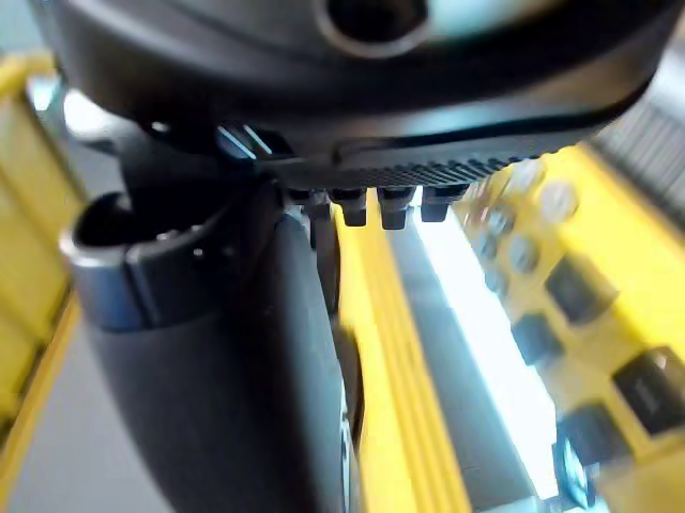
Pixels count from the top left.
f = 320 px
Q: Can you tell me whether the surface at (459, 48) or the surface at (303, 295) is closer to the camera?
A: The surface at (459, 48).
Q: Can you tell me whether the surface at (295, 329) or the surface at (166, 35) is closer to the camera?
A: The surface at (166, 35).
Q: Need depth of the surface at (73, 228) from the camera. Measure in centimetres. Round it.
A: Approx. 5 cm.
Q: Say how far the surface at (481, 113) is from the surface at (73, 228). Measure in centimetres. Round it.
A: Approx. 7 cm.
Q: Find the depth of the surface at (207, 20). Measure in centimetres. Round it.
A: Approx. 4 cm.
